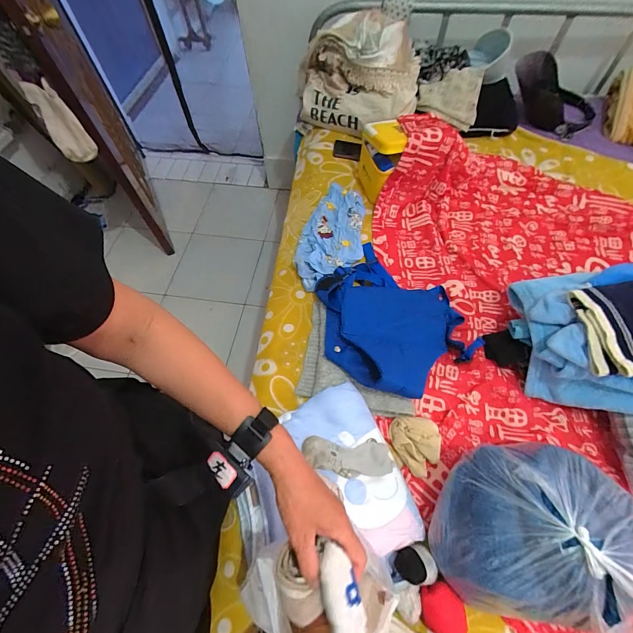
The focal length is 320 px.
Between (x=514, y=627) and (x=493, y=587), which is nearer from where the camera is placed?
(x=493, y=587)

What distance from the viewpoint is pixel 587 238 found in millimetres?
840

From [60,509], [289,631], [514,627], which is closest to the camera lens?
[60,509]

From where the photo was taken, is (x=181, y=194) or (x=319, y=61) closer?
(x=319, y=61)

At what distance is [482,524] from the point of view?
17.81 inches

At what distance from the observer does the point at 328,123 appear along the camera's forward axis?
1.01 metres

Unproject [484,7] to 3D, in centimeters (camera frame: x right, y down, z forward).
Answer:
(52.7, -96.8, 100.3)

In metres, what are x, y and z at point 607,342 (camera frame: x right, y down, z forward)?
(0.480, 0.044, 0.529)

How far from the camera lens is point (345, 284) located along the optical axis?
76.1cm

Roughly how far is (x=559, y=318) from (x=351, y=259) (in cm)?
44.6

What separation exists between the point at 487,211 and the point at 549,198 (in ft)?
0.61

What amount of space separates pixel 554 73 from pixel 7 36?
5.345ft

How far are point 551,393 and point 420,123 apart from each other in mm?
715

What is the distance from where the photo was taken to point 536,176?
37.03 inches

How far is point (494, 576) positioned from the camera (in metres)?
0.42

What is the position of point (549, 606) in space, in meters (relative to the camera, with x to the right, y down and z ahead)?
(0.298, 0.372, 0.410)

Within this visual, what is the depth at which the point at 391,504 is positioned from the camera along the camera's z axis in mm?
538

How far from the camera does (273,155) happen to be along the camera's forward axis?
162.3 centimetres

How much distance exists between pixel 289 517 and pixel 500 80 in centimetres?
135.4

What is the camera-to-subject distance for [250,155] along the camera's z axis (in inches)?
68.11

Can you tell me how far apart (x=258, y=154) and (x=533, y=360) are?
1606 mm

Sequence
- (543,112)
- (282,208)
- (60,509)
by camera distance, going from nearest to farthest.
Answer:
(60,509) < (543,112) < (282,208)

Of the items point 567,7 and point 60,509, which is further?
point 567,7
